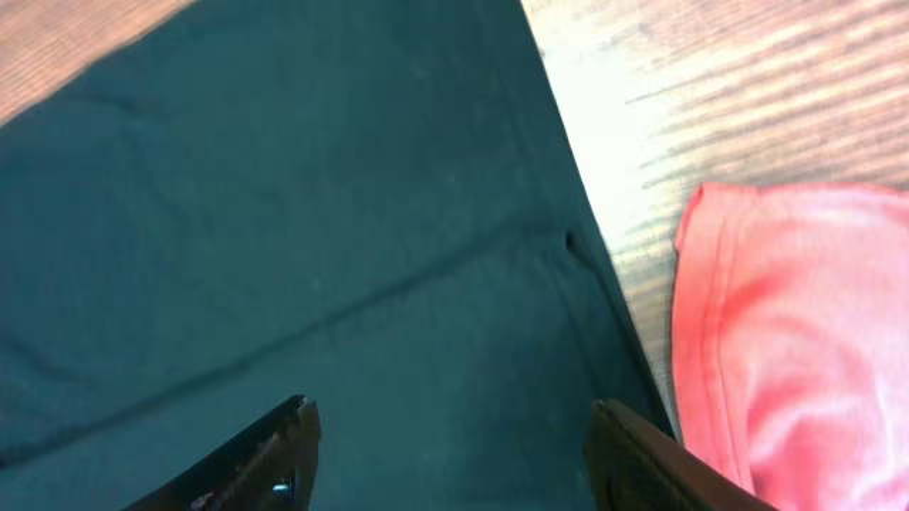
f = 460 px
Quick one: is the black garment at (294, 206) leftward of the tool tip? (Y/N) Y
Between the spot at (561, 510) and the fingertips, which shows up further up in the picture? the fingertips
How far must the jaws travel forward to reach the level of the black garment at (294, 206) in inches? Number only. 6.1
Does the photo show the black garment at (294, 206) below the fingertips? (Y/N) N
